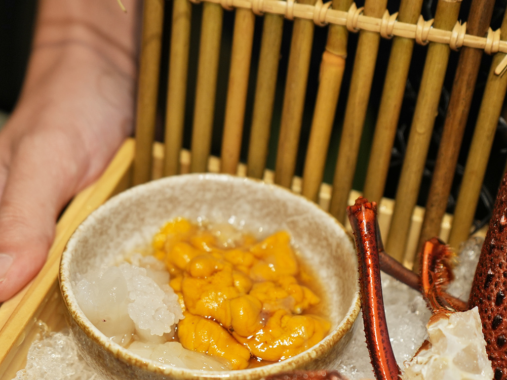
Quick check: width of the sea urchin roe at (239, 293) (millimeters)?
60 mm

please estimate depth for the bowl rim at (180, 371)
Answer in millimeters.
306 mm

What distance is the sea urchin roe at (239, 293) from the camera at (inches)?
13.9 in

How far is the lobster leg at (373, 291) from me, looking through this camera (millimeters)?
320 mm

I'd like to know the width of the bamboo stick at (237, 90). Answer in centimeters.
0.8 cm

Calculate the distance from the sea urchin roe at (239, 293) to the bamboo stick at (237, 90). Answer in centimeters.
9.6 cm

